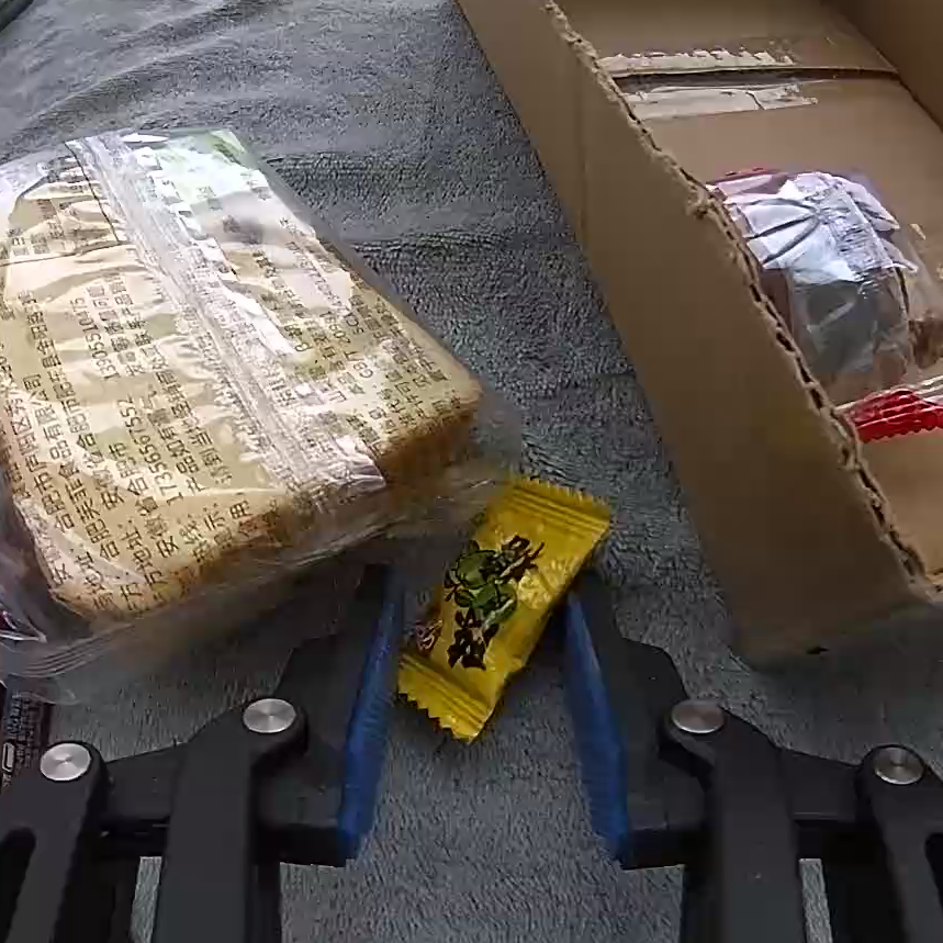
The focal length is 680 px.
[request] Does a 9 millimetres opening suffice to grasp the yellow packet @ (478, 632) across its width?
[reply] no
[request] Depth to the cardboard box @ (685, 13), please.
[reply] 20.7 centimetres
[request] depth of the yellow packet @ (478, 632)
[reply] 11.4 centimetres
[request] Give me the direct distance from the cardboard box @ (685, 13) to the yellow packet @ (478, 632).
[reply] 22.1 centimetres
